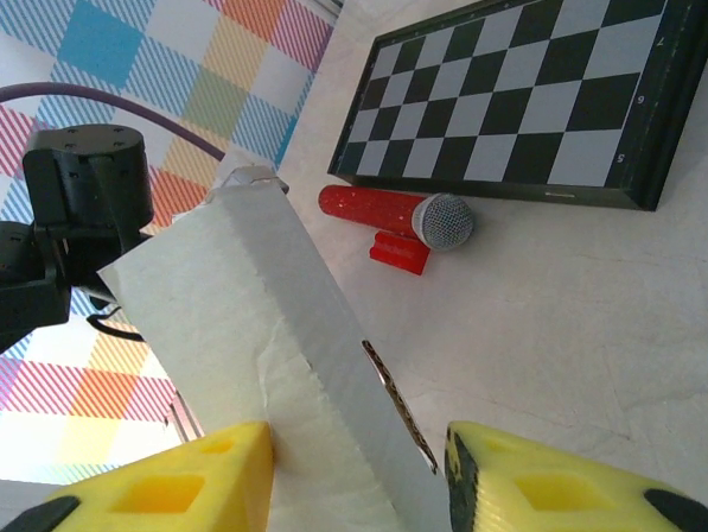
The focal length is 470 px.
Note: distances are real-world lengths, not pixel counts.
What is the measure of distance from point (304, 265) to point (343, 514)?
2.09 inches

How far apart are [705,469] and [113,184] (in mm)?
379

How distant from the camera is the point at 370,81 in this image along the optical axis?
55.5 centimetres

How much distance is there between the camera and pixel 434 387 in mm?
409

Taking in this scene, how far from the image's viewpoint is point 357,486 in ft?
0.30

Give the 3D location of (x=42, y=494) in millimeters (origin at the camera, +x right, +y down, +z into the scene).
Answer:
(-322, 235, 471)

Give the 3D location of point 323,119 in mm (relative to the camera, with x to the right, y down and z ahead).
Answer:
(-47, -223, 709)

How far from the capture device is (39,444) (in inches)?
29.45

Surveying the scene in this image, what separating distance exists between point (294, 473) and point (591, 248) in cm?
31.0

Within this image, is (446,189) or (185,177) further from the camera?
(185,177)

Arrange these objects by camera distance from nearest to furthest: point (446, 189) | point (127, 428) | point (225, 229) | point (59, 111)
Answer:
point (225, 229) < point (446, 189) < point (59, 111) < point (127, 428)

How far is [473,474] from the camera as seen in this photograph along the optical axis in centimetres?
7.2

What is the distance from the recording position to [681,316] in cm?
28.2

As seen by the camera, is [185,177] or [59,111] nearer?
[59,111]

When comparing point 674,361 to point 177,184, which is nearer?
point 674,361

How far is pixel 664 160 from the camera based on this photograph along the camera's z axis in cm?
30.9

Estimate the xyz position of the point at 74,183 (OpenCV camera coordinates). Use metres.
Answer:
(-0.171, -0.050, 0.281)

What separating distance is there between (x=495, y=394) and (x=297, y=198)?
1.447ft

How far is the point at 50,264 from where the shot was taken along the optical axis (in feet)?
0.98

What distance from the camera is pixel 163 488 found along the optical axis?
0.232ft

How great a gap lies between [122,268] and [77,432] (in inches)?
33.31

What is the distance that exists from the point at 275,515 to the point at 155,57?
2.468 feet

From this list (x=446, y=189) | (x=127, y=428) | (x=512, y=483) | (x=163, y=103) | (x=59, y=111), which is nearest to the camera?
(x=512, y=483)
